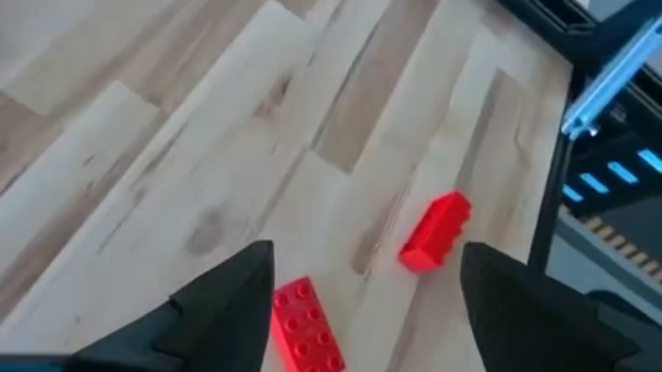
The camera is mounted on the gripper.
Distance of pixel (423,40) from the lens in cm? Roughly is fine.
Answer: It's roughly 45 cm from the lens.
Distance from camera to pixel (512,210): does it exceed 70 cm? Reply YES or NO.
Answer: NO
please estimate depth for pixel (50,225)
Report lengths in cm. Roughly is fine.
Answer: Roughly 27 cm from the viewpoint.
Estimate how far from the lens pixel (436,273) is. Report lengths in cm. Roughly is fine.
Answer: I'd say 37 cm.
I'd like to know the distance between pixel (513,251) and pixel (423,40). Report lengths in cm. Roughly is fine.
Answer: Just about 21 cm.
Could you work out the distance between pixel (436,273) and pixel (512,210) in cm? Roughly is fine.
Answer: That's roughly 11 cm.
Given 60 cm, is pixel (513,251) nearer the camera than that? Reply YES or NO.
Answer: YES
